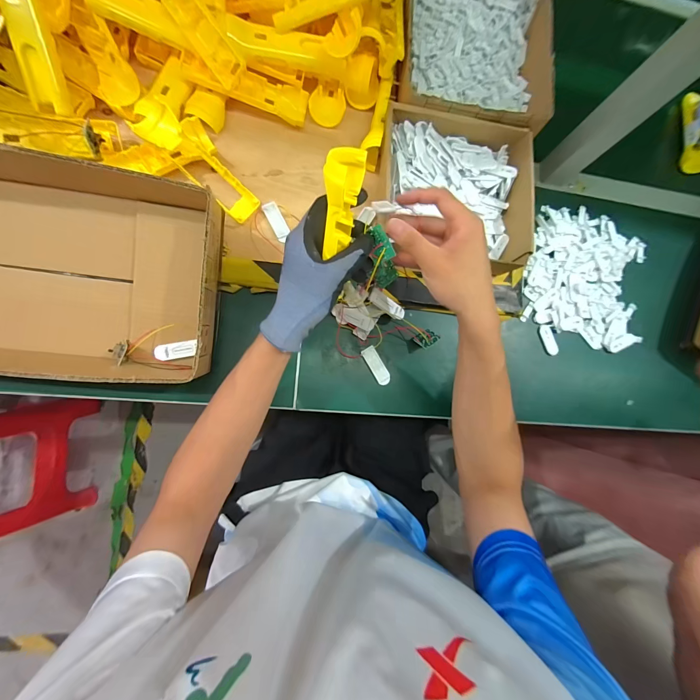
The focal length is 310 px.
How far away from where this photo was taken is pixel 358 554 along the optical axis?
345 mm

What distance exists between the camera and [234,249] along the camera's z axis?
414 mm

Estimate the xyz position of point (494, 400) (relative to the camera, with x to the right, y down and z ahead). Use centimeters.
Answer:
(15.7, 5.6, 33.4)

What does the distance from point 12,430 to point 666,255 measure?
1.521 meters

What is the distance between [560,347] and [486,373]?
254 millimetres

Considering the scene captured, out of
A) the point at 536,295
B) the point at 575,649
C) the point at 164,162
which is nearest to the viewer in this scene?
the point at 575,649

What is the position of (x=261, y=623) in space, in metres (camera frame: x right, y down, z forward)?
(-0.067, 0.207, 0.230)

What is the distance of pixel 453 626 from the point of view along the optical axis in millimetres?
250

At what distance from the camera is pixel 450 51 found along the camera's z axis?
1.548 ft

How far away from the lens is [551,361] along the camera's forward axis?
0.493m

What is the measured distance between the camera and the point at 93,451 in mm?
1023

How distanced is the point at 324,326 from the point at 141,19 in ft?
1.435

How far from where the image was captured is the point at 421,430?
53.1 cm

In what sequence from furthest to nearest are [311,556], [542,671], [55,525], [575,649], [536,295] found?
1. [55,525]
2. [536,295]
3. [311,556]
4. [575,649]
5. [542,671]

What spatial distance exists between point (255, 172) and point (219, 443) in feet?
1.221

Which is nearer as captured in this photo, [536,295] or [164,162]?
[164,162]

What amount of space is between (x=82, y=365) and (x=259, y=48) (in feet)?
1.657

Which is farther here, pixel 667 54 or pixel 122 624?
pixel 667 54

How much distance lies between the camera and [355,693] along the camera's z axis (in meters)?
0.200

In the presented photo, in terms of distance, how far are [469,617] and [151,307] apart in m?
0.466

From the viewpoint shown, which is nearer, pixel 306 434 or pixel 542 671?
pixel 542 671

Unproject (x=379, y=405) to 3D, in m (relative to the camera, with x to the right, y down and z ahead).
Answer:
(0.042, 0.080, 0.436)

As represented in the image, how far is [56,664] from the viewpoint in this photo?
198 mm
